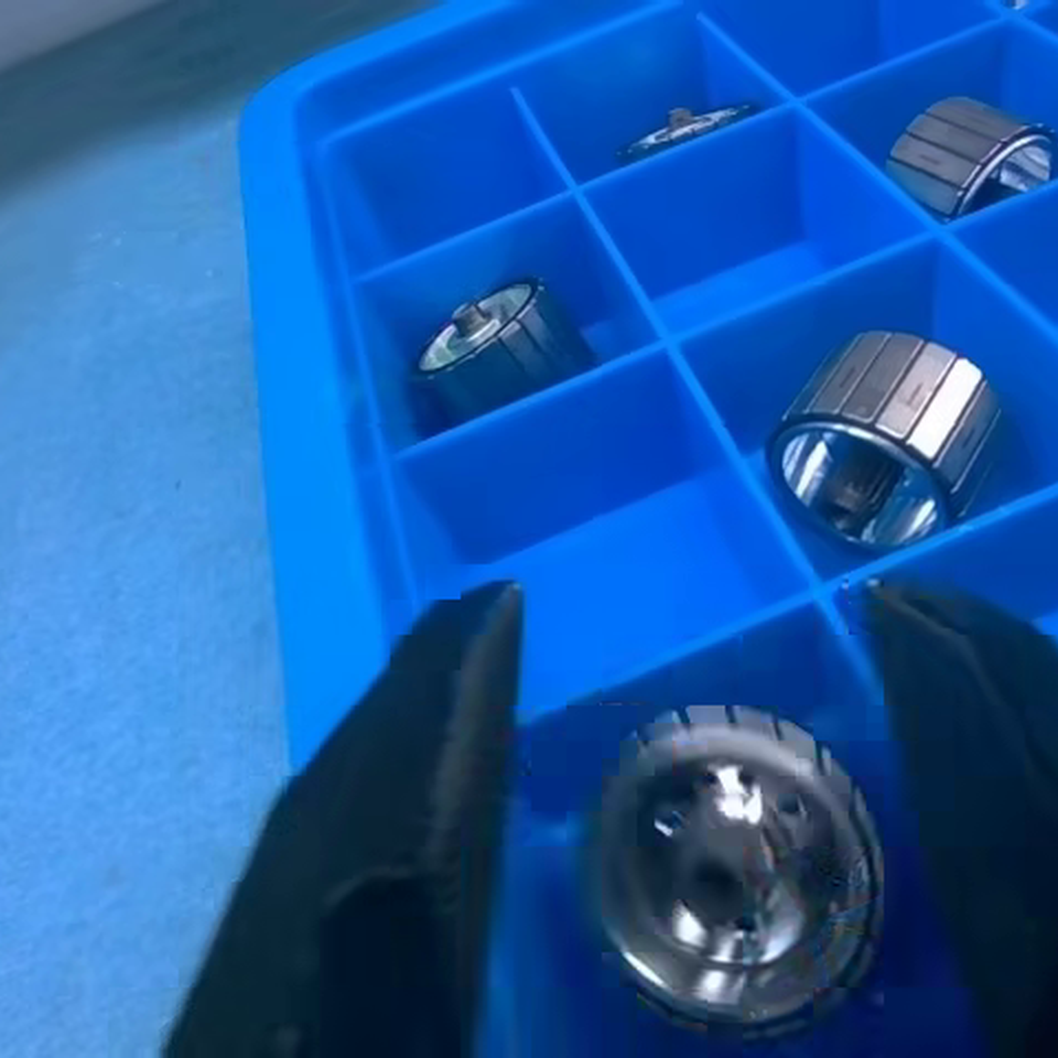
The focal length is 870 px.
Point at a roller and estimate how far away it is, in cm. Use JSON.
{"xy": [739, 893], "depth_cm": 10.6}
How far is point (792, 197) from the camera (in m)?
0.195
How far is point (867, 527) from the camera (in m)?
0.143
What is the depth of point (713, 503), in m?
0.164
